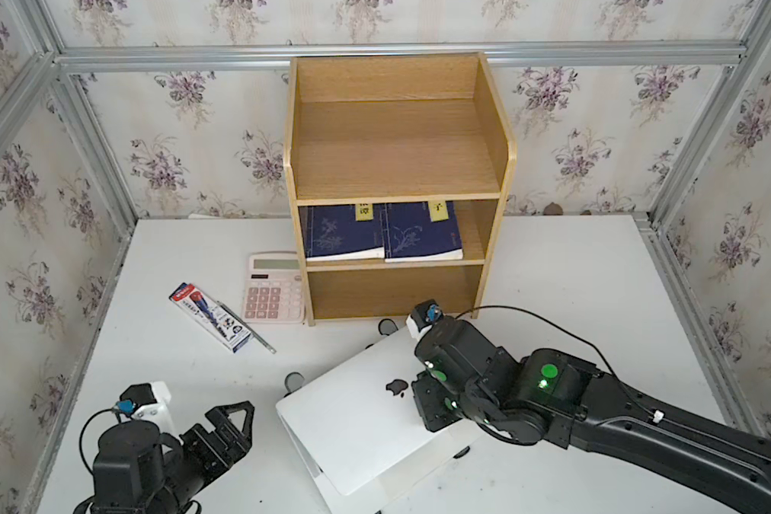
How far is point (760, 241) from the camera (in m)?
0.992
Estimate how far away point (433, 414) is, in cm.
66.2
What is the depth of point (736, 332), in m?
1.048
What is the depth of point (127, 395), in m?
0.651
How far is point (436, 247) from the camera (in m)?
0.929
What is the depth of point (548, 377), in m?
0.521
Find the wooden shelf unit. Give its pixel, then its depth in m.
(433, 131), 0.915 m
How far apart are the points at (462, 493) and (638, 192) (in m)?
0.789
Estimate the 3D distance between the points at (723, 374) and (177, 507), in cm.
97.1
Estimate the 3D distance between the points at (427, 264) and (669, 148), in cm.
62.1
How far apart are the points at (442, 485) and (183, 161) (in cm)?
81.7
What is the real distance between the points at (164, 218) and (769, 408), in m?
1.247
